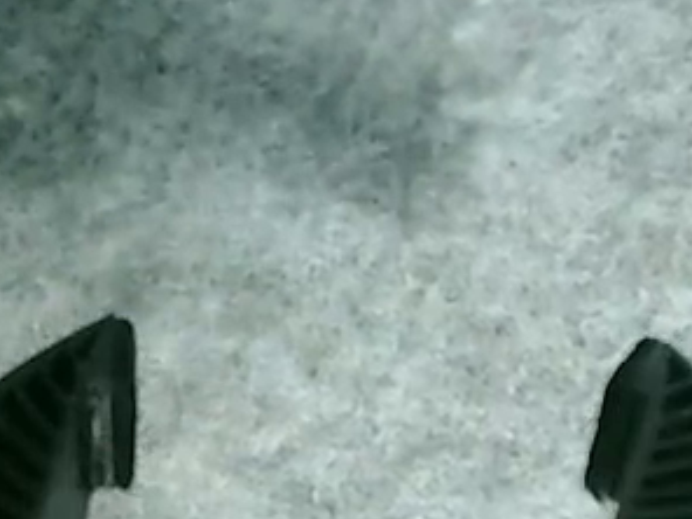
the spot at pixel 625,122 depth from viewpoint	152mm
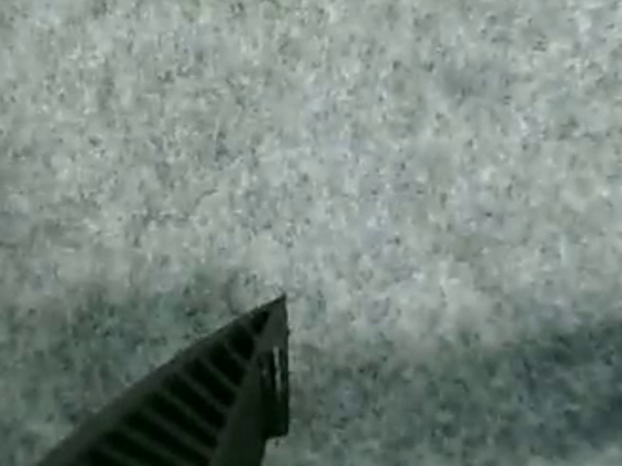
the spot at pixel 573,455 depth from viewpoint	121mm
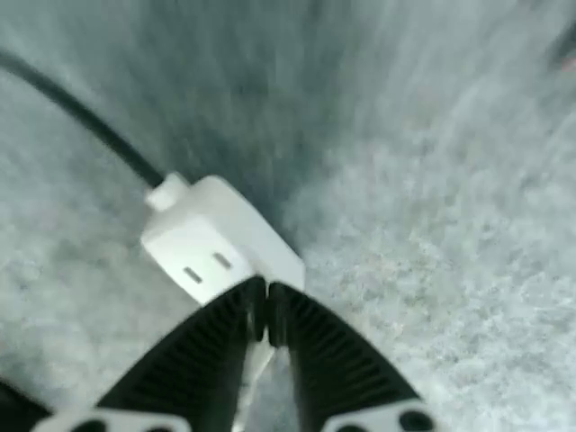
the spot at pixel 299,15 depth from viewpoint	118mm
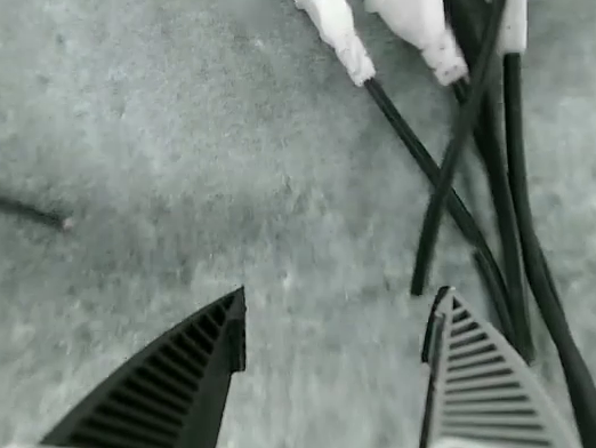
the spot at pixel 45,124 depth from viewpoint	179mm
